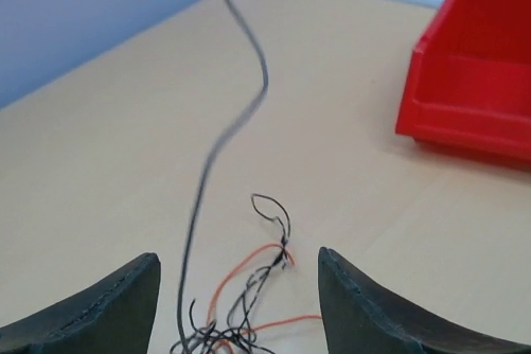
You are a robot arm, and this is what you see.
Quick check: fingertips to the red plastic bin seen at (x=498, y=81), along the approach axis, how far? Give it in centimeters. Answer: ~26.8 cm.
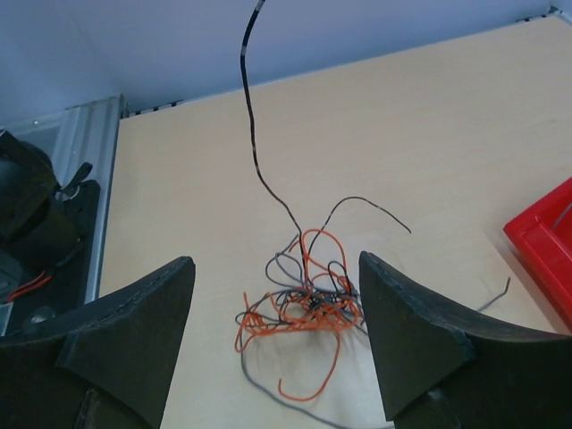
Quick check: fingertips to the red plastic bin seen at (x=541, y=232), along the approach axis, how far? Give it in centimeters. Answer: ~8.8 cm.
